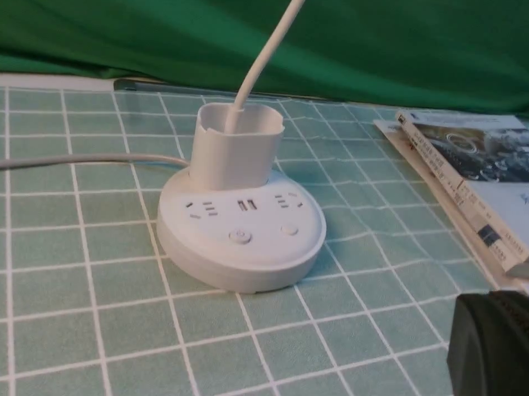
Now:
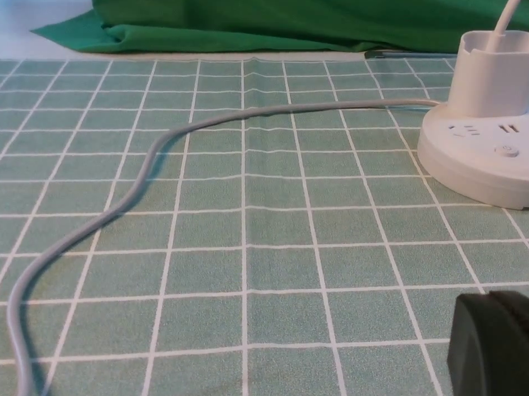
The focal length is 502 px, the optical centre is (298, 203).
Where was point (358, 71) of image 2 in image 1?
[102, 108]
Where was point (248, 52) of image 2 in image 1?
out of view
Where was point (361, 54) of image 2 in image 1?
[110, 82]
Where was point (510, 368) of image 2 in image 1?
on the gripper
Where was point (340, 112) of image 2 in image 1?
[72, 167]
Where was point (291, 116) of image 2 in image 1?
[6, 174]
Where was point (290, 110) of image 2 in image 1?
[6, 166]
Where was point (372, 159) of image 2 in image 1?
[102, 237]
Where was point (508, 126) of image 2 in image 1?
[247, 201]
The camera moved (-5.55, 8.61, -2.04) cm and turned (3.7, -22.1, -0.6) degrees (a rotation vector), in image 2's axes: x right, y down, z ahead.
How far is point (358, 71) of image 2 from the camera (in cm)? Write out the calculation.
Same point in image 1: (102, 108)
Lens distortion: small
Without the rotation = (102, 108) rotated by (-3.7, 22.1, 0.6) degrees = (306, 146)
Shift in y = 146 − 71 = 75 px
Pixels from centre = 146 − 203 = -57 px
Depth = (focal length × move down − pixels from centre × move ahead) ÷ shift = (502 × 8.61 − (-57) × (-2.04)) ÷ 75 = (4322.22 − 116.28) ÷ 75 = 4205.94 ÷ 75 = 56.1 cm
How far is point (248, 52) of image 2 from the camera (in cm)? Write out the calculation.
Same point in image 1: out of view, so can't triangulate
Estimated depth ≈ 59.4 cm
